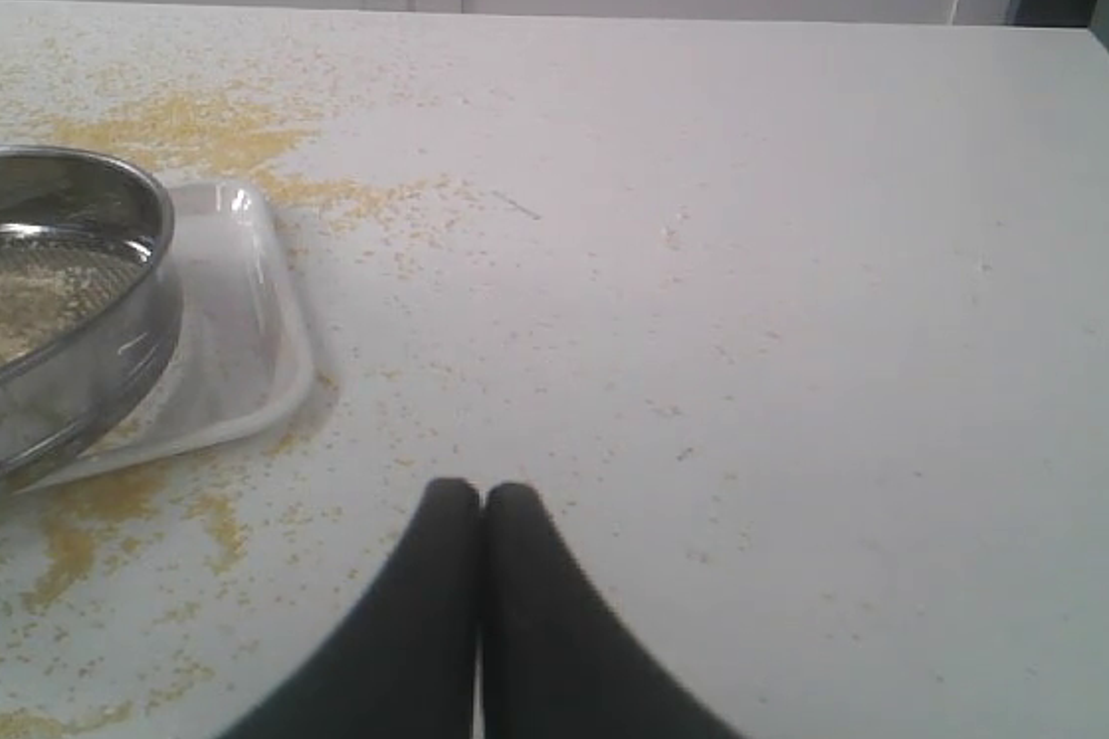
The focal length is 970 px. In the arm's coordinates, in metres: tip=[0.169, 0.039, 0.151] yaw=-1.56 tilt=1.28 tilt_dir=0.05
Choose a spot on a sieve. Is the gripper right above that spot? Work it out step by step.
Sieve: at (70, 226)
Where the gripper would land: below the image
Gap right in the image ≈ -0.200 m
Gap up in the image ≈ 0.301 m
Image right, in the arm's axes = (cos(yaw), sin(yaw)) = (cos(-1.56), sin(-1.56)) = (0.011, -1.000)
Image up, in the arm's axes = (-sin(yaw), cos(yaw)) = (1.000, 0.011)
Move = gap right * image right + gap up * image up = -0.200 * (0.011, -1.000) + 0.301 * (1.000, 0.011) = (0.299, 0.203) m
Target = tip + move = (0.169, 0.039) + (0.299, 0.203) = (0.468, 0.242) m
Distance to move = sqrt(0.299^2 + 0.203^2) = 0.361 m
Lined up (within 0.02 m)? 0.361 >= 0.02, so no
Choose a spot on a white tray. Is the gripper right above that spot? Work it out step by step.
White tray: at (236, 381)
Where the gripper would land: below the image
Gap right in the image ≈ -0.111 m
Gap up in the image ≈ 0.213 m
Image right, in the arm's axes = (cos(yaw), sin(yaw)) = (cos(-1.56), sin(-1.56)) = (0.011, -1.000)
Image up, in the arm's axes = (-sin(yaw), cos(yaw)) = (1.000, 0.011)
Move = gap right * image right + gap up * image up = -0.111 * (0.011, -1.000) + 0.213 * (1.000, 0.011) = (0.212, 0.113) m
Target = tip + move = (0.169, 0.039) + (0.212, 0.113) = (0.381, 0.152) m
Distance to move = sqrt(0.212^2 + 0.113^2) = 0.240 m
Lined up (within 0.02 m)? 0.240 >= 0.02, so no
